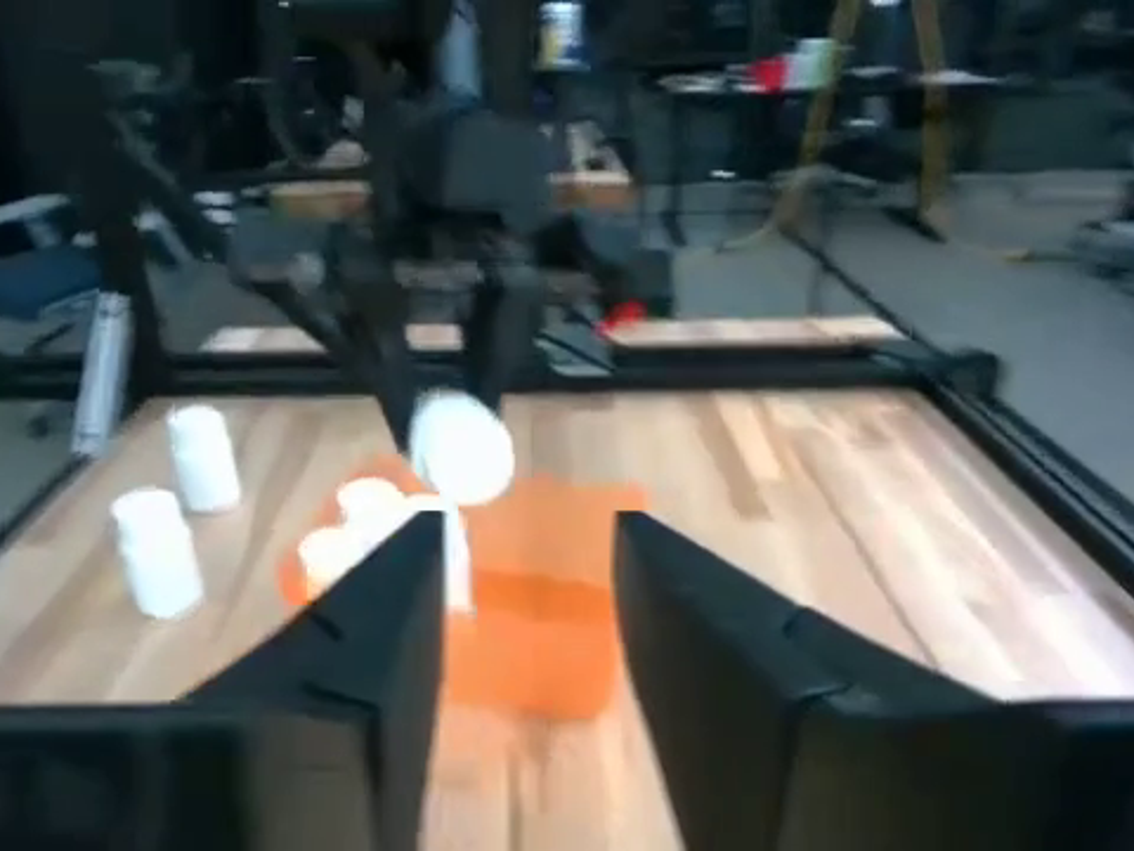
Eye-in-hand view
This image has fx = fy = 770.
Does the width of the white cap at pixel (x=459, y=433) exceed 1 inch?
yes
Express, in the camera's frame, the shift needed to bring the white cap at pixel (x=459, y=433) to the location of the orange basket at pixel (x=532, y=648): left/right, up/down, forward/back. [inches] Count right and down and forward as positive.
[1.3, 4.1, 2.2]
